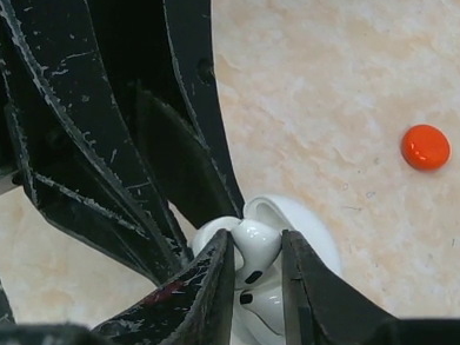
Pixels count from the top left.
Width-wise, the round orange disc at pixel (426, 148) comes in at 0.049 metres.
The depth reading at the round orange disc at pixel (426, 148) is 0.453 metres.
